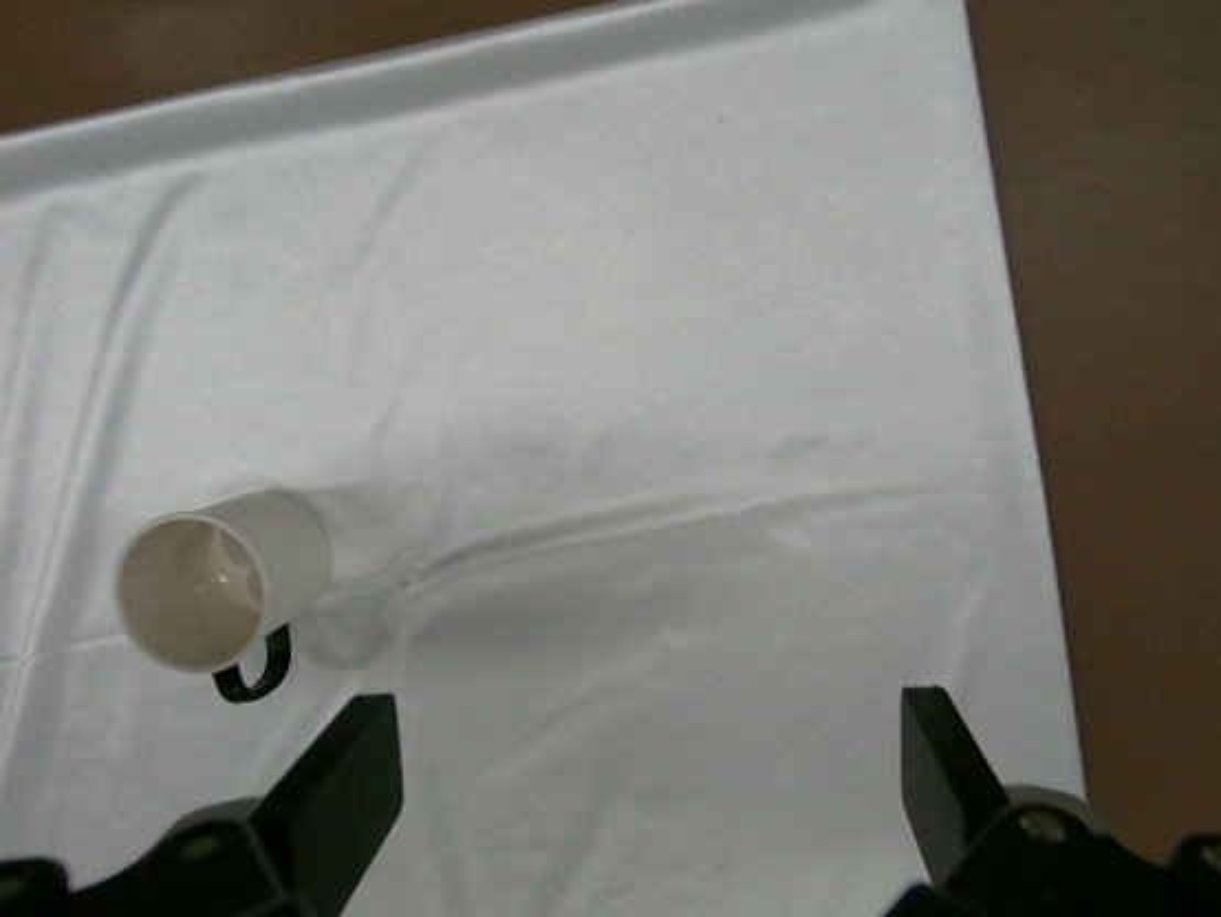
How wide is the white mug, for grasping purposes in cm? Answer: 10.0
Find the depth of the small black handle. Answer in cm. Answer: 51.6
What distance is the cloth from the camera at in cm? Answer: 55.2
